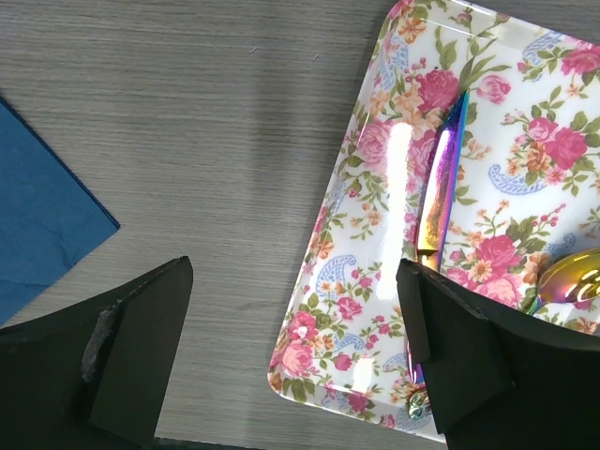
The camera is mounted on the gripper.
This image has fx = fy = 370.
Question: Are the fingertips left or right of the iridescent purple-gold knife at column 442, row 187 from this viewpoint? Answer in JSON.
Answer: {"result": "left"}

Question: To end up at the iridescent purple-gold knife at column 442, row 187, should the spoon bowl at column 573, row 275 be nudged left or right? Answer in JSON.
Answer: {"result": "left"}

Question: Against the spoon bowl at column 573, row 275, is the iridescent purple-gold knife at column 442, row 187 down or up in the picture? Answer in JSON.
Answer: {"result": "up"}

